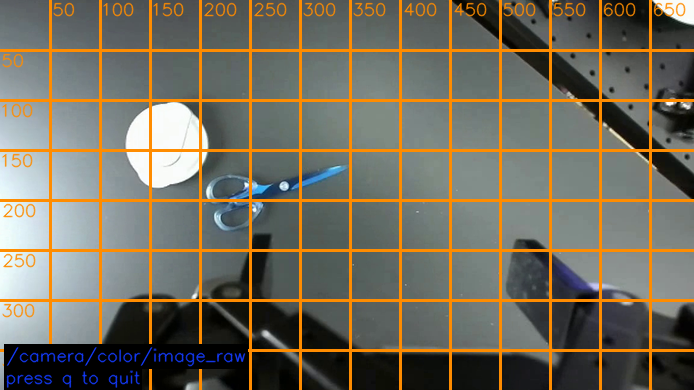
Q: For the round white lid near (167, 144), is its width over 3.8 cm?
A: yep
